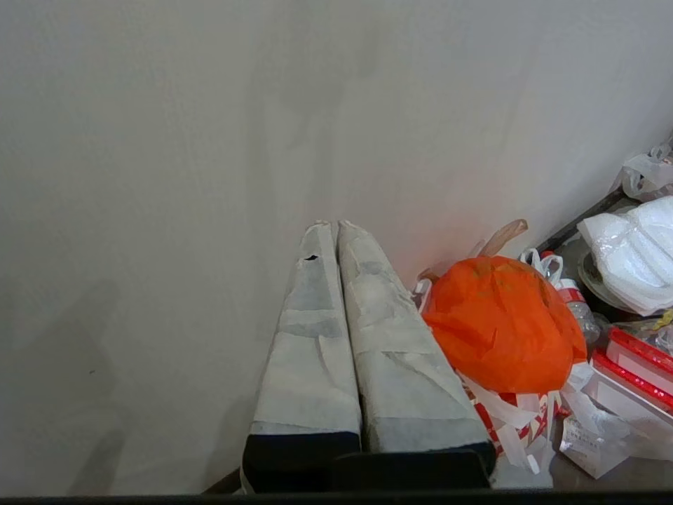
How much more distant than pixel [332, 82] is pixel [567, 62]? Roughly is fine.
Around 24 cm
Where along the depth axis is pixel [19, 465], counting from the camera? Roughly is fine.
Around 37 cm
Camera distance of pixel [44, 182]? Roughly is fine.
Around 25 cm
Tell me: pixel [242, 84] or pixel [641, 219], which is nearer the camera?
Pixel [242, 84]
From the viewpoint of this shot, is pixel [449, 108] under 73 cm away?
Yes
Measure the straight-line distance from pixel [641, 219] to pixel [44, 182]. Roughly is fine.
Around 103 cm
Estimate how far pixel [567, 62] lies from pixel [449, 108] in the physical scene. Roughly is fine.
Around 23 cm
